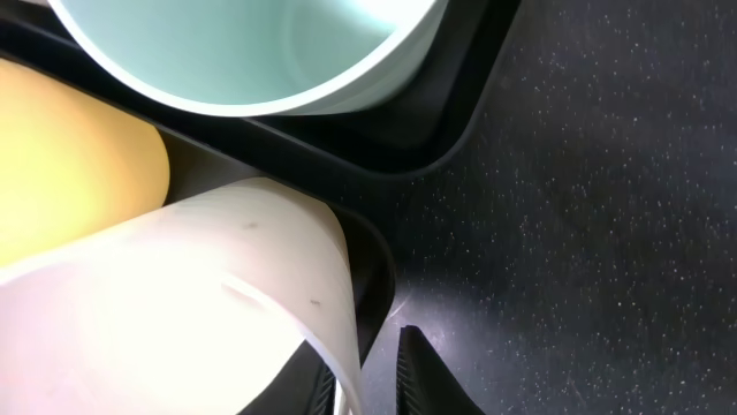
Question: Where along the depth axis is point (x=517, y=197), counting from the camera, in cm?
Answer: About 13.5 centimetres

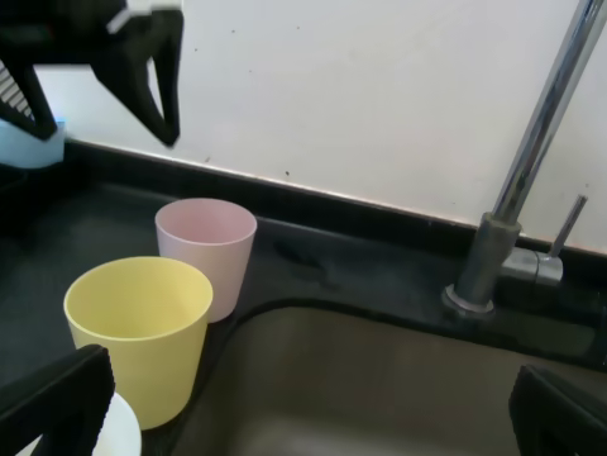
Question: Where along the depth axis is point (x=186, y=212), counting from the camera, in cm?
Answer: About 33.8 centimetres

